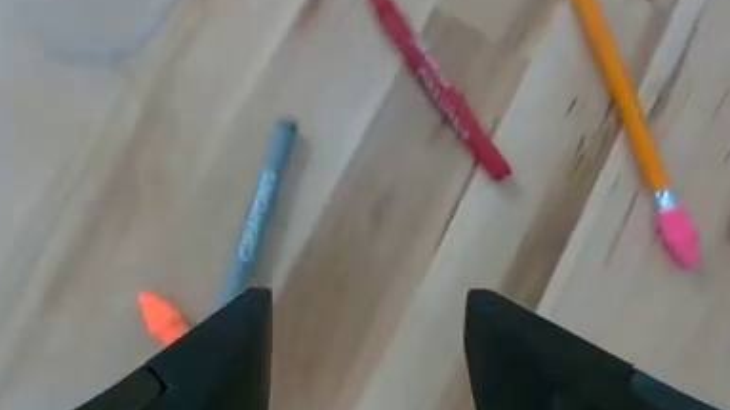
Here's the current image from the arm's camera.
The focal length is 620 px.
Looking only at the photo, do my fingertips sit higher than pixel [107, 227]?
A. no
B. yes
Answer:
A
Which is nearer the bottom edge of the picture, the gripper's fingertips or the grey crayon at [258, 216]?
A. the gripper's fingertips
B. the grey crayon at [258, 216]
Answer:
A
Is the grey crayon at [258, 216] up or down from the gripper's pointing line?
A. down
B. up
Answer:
A
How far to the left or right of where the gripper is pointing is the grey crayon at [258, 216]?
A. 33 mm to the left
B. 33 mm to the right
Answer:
A
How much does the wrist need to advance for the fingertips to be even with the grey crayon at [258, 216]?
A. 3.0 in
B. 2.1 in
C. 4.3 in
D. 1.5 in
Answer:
C
